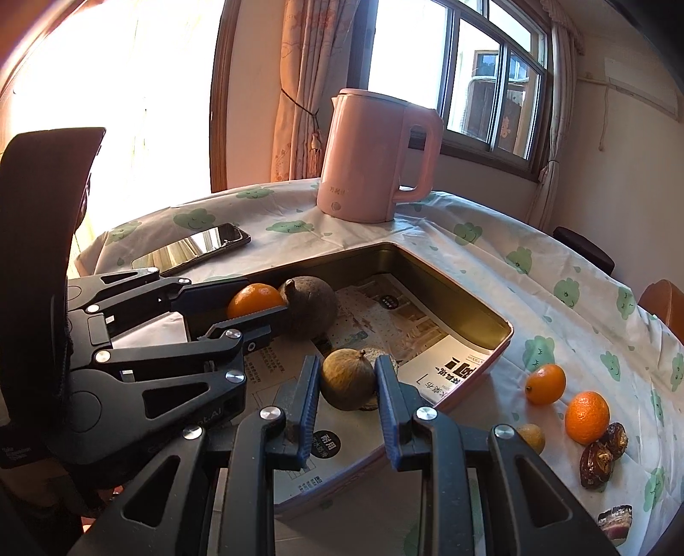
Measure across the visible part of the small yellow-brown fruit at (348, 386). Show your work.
Physical size ~ 2.8 cm
Edge pixels: (348, 348), (348, 411)
Size in the image = 411 - 348 = 63 px
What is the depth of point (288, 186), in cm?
45.8
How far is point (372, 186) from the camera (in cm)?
38.5
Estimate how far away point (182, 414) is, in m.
0.066
